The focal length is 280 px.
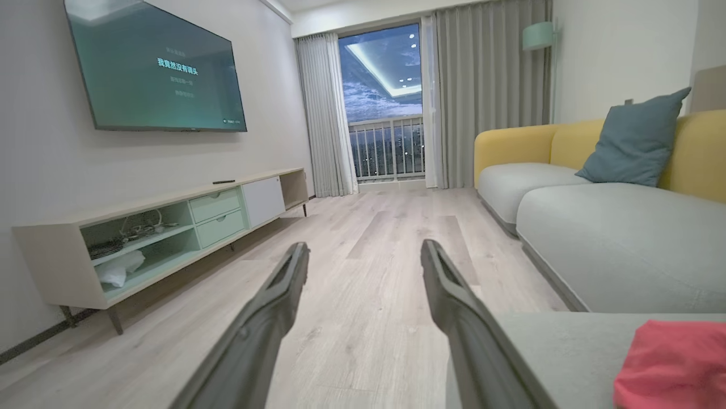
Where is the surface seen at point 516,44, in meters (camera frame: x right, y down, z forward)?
(1.715, -1.795, 3.094)

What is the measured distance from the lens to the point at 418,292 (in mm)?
1259

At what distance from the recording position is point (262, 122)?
9.285ft

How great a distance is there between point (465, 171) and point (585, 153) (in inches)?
66.20

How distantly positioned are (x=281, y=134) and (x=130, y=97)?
1.758 meters

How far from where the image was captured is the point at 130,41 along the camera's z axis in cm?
145.1

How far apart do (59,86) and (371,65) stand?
325.4 centimetres

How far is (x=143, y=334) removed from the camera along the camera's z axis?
3.781ft

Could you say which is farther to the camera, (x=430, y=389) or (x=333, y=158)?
(x=333, y=158)

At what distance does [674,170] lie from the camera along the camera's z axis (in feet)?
3.789

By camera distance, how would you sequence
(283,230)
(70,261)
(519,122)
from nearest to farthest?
1. (70,261)
2. (283,230)
3. (519,122)

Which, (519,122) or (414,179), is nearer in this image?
(519,122)

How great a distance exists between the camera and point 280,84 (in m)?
3.207

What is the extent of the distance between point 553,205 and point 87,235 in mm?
2008

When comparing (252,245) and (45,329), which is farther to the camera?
(252,245)

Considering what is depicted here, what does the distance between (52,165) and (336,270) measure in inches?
54.45

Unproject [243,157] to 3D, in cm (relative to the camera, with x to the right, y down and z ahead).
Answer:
(-104.8, -41.8, 248.8)

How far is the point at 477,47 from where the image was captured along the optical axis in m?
3.190

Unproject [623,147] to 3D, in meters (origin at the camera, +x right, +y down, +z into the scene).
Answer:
(1.248, -0.275, 1.317)

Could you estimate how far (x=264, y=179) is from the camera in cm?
213.6

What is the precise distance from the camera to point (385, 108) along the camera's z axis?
12.637 feet

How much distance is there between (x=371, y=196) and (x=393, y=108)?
125.7 centimetres

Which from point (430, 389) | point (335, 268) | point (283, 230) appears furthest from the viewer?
point (283, 230)
